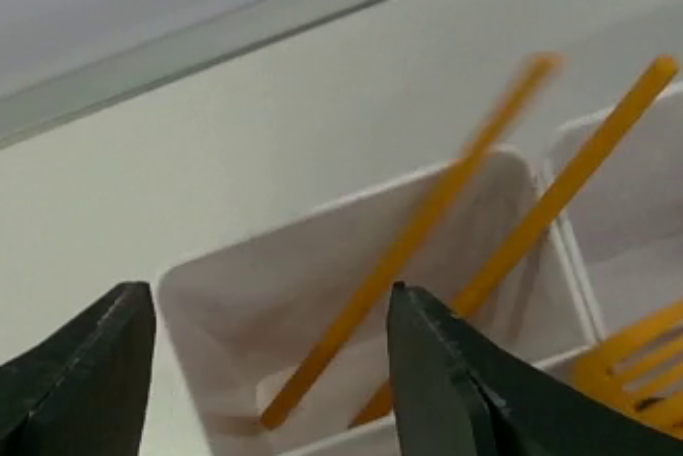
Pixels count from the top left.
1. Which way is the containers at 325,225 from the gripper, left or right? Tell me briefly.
To reach the containers at 325,225, the hand has to go right.
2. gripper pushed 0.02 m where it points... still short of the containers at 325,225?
yes
